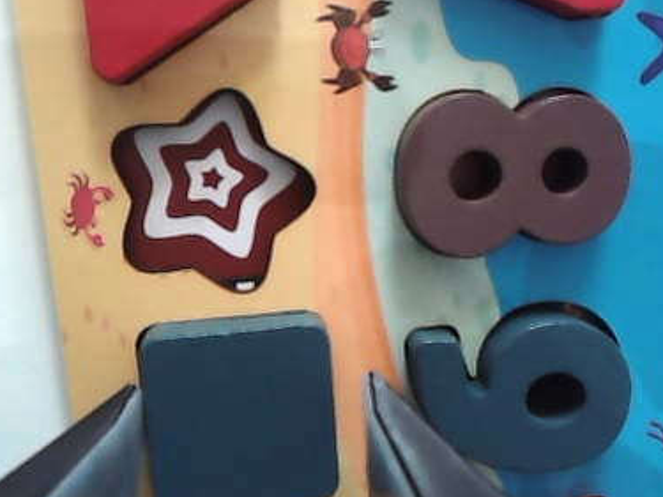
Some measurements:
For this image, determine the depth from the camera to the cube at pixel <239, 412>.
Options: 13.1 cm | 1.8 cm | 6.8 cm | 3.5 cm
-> 13.1 cm
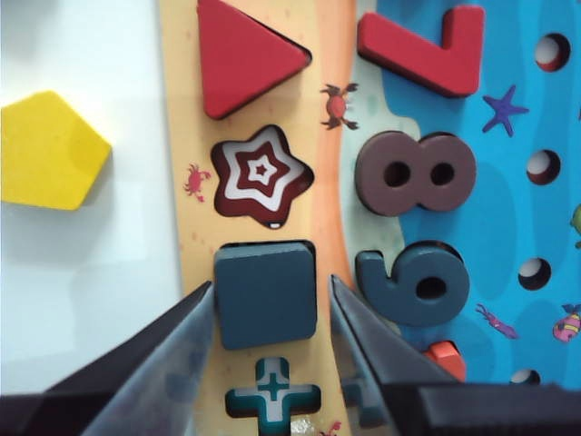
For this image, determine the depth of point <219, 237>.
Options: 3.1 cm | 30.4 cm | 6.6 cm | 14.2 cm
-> 14.2 cm
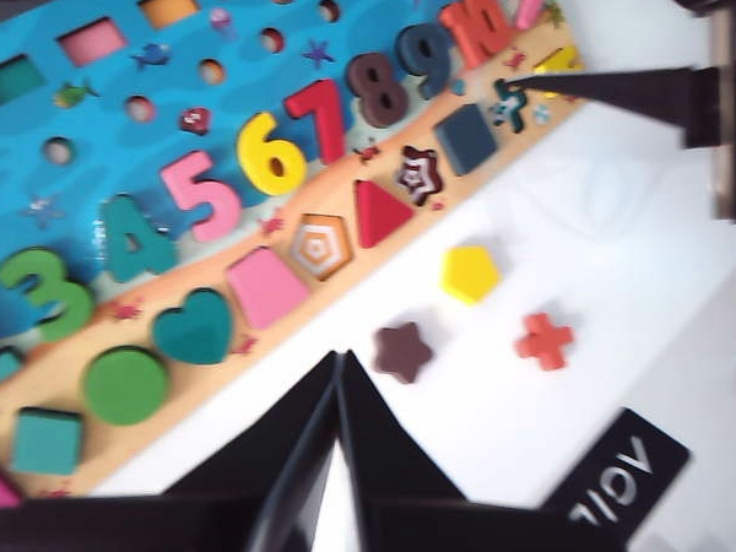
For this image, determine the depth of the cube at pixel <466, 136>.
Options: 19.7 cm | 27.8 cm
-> 27.8 cm
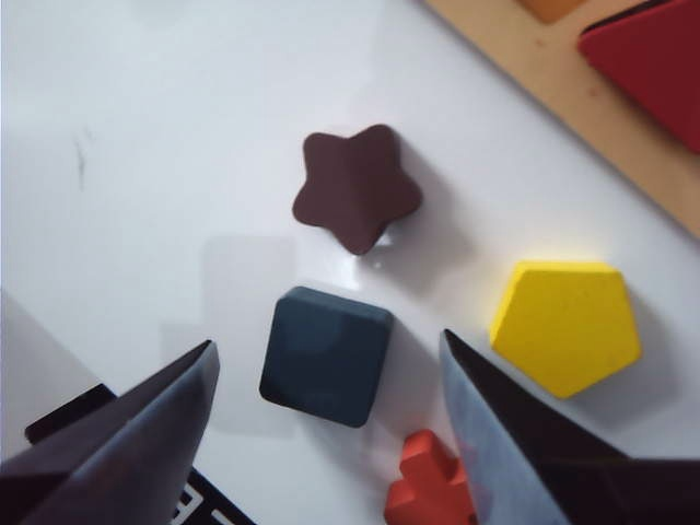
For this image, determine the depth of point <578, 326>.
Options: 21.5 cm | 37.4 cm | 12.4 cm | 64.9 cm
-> 12.4 cm
